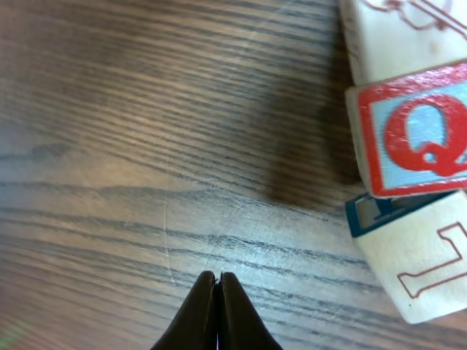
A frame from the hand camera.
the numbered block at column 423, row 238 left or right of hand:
right
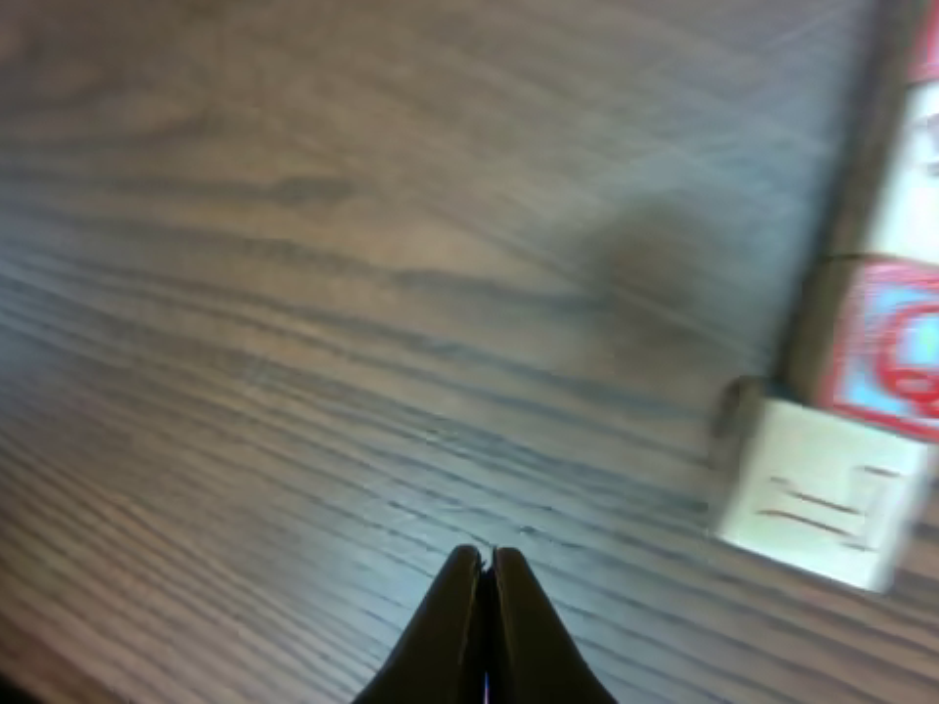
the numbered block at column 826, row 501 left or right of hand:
right
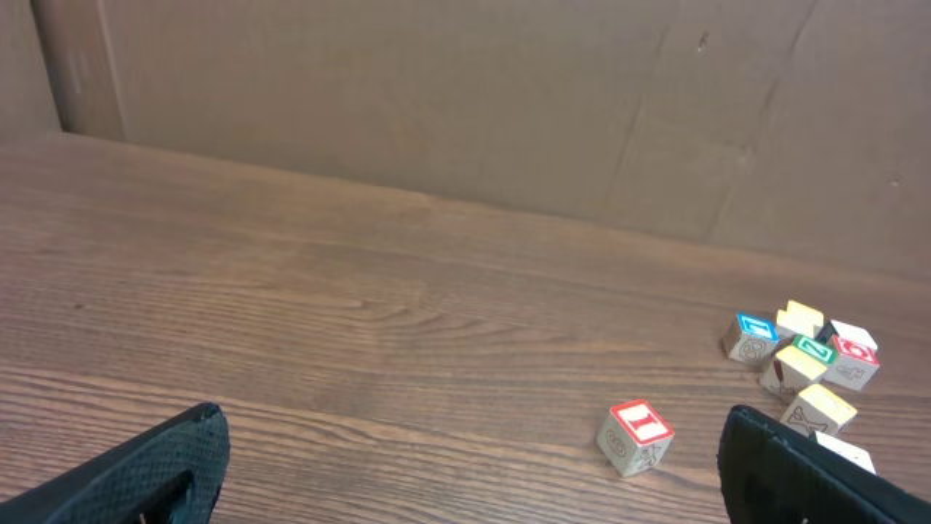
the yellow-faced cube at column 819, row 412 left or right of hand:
right
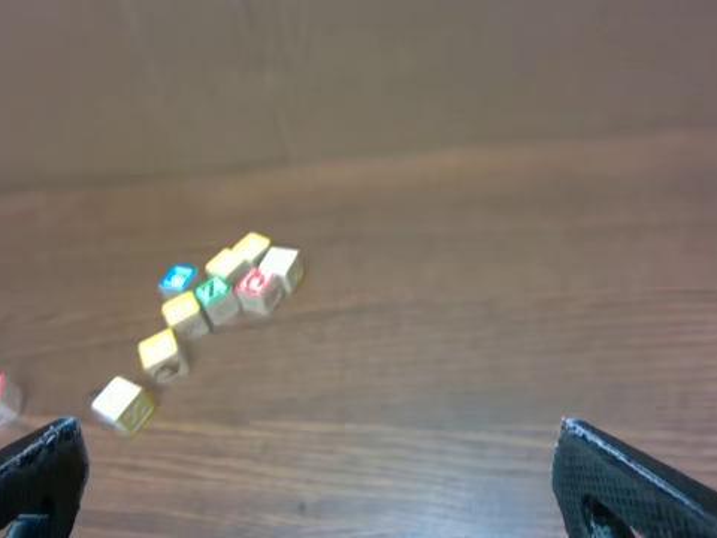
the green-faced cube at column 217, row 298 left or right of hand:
left
